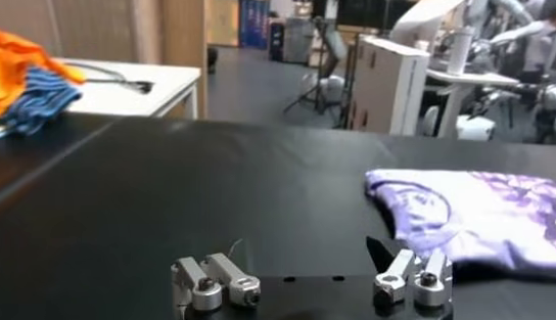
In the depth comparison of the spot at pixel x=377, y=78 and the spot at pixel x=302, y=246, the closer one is the spot at pixel x=302, y=246.
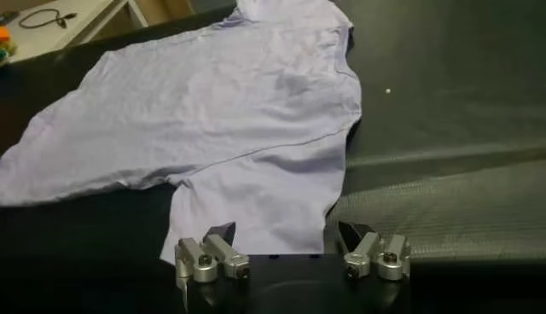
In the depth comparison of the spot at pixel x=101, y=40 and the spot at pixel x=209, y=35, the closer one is the spot at pixel x=209, y=35.
